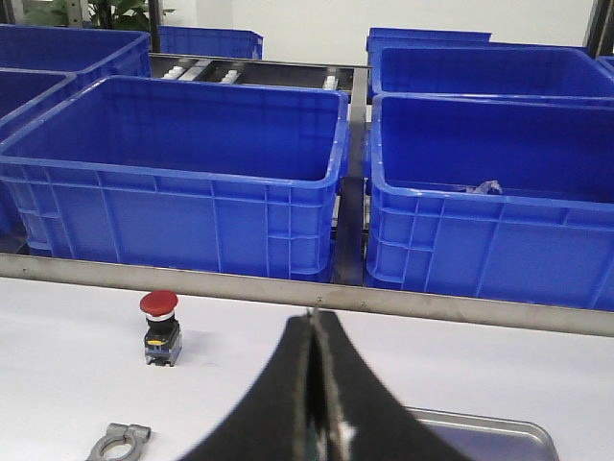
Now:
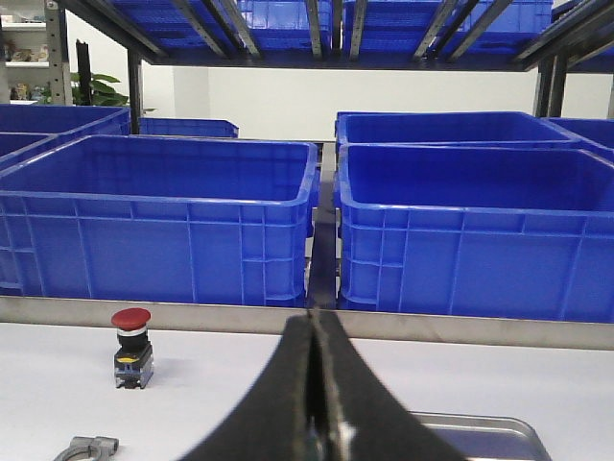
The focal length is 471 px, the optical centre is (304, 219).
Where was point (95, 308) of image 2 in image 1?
[123, 272]
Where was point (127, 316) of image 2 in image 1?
[155, 302]
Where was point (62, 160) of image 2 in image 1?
[83, 107]
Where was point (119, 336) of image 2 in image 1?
[148, 320]
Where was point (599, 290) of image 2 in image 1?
out of view
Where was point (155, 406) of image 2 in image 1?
[184, 387]
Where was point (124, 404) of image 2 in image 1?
[154, 383]
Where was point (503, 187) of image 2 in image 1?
[547, 147]
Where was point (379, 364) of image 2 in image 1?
[401, 347]
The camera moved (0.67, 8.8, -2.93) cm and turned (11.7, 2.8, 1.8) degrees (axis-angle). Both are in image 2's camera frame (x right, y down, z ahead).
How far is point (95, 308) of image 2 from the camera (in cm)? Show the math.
Match in image 1: (123, 272)
Lens distortion: small
Without the rotation = (123, 272) rotated by (-11.7, -2.8, -1.8) degrees = (90, 382)
Parallax in y = 382 - 308 = 74 px
Pixels from centre = 382 - 219 = 163 px
Depth = (focal length * move down - pixels from centre * move ahead) / parallax = (471 * 8.8 - 163 * (-2.93)) / 74 = (4144.8 - (-477.59)) / 74 = 4622.39 / 74 = 62.5 cm
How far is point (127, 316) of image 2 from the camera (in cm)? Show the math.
Match in image 1: (155, 302)
Lens distortion: small
Without the rotation = (155, 302) rotated by (-11.7, -2.8, -1.8) degrees = (124, 414)
Parallax in y = 414 - 316 = 98 px
Pixels from centre = 414 - 219 = 195 px
Depth = (focal length * move down - pixels from centre * move ahead) / parallax = (471 * 8.8 - 195 * (-2.93)) / 98 = (4144.8 - (-571.35)) / 98 = 4716.15 / 98 = 48.1 cm
